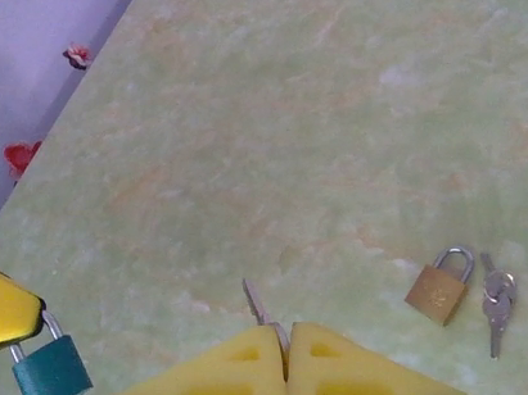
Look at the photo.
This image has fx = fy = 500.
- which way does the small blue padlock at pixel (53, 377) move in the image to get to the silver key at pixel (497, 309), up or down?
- Up
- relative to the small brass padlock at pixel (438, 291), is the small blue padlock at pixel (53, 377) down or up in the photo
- Down
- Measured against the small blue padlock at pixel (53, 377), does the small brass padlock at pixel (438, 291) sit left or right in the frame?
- Right
